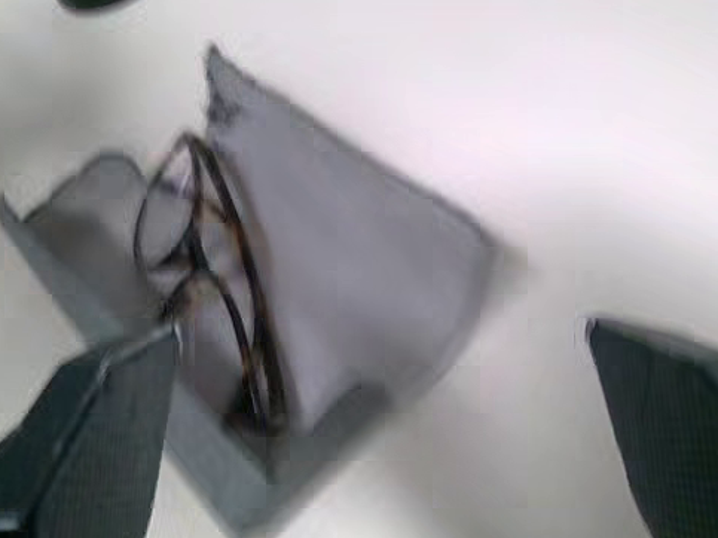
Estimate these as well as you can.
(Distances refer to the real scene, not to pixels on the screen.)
Input: how far is it the spot at x=653, y=336 to the spot at x=234, y=531
Output: Around 5.2 in.
Input: I'd like the distance from the camera to the spot at x=272, y=321.
Output: Around 8.2 in.
Input: Depth to the spot at x=234, y=531, please.
Output: Around 6.6 in.
